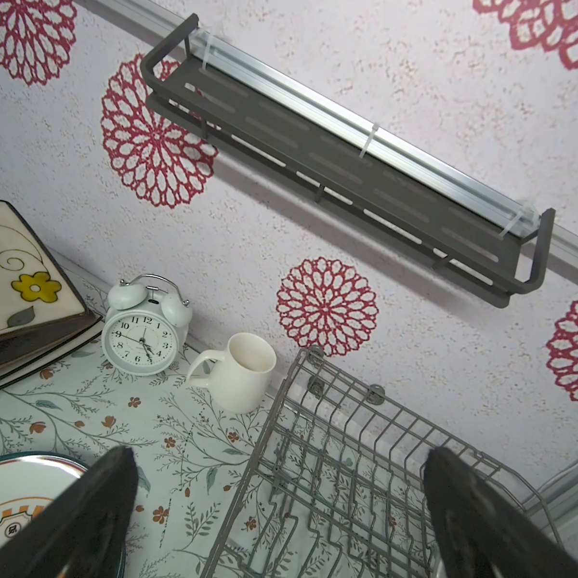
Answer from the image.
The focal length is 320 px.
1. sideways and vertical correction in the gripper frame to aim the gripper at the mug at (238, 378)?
The alignment correction needed for the mug at (238, 378) in the gripper's own frame is 6.6 centimeters left and 23.9 centimeters down.
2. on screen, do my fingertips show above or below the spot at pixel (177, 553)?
The fingertips appear above the spot at pixel (177, 553) in the picture.
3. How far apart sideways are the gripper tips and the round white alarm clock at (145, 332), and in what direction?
Just about 19.4 centimeters left.
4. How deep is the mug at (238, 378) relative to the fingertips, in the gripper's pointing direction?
Close to 30.3 centimeters.
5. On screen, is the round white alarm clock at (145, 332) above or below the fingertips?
In the picture, the round white alarm clock at (145, 332) is above the fingertips.
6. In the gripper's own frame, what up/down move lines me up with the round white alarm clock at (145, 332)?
The up/down offset of the round white alarm clock at (145, 332) from the tool axis, in the gripper frame, is 17.2 centimeters down.
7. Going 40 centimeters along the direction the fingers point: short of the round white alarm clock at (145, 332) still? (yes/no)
No
